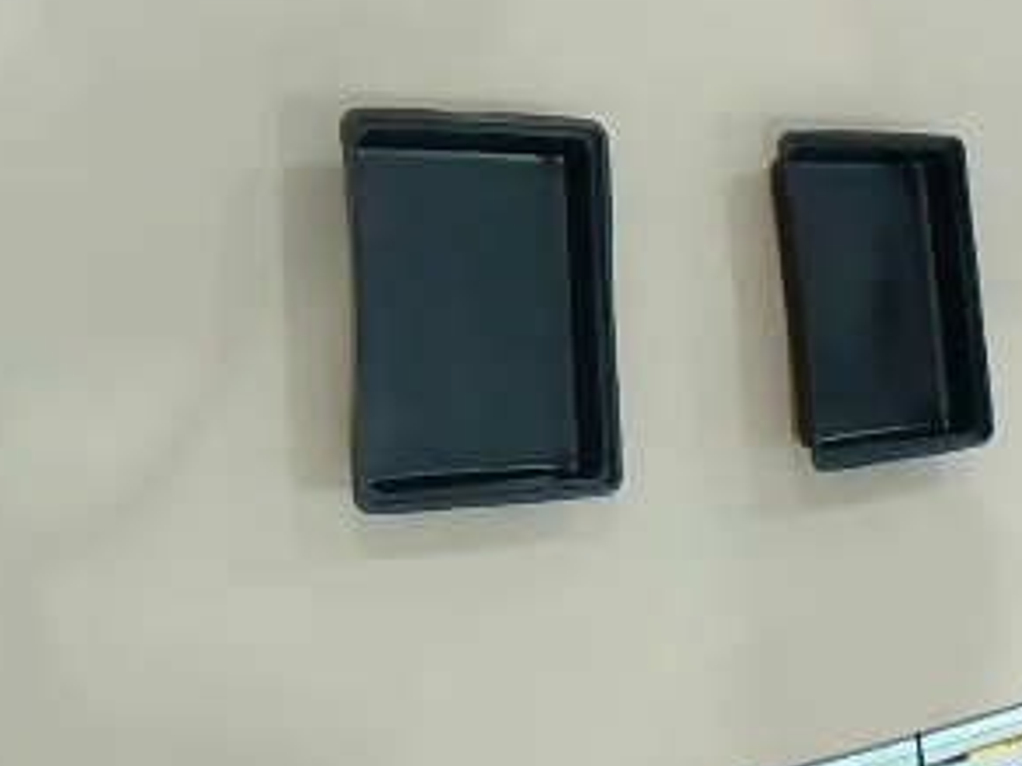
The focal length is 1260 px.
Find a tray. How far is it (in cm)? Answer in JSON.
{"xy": [876, 218], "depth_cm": 73.8}
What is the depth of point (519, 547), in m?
0.643
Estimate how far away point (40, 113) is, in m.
0.529
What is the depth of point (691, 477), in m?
0.687
